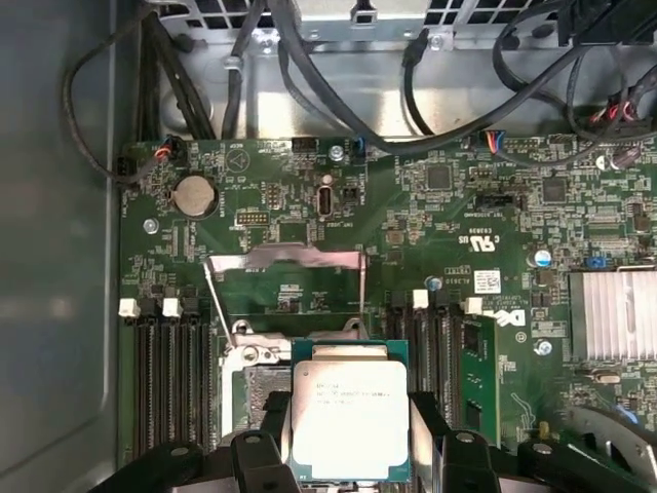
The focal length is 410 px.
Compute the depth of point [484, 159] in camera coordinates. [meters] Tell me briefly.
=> 0.206 m.
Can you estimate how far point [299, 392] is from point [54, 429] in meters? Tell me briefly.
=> About 0.100 m, straight-line.
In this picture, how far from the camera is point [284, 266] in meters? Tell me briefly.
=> 0.204 m.
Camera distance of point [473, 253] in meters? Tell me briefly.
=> Point [473, 253] sits about 0.204 m away.
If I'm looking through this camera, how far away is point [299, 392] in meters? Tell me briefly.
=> Approximately 0.152 m.
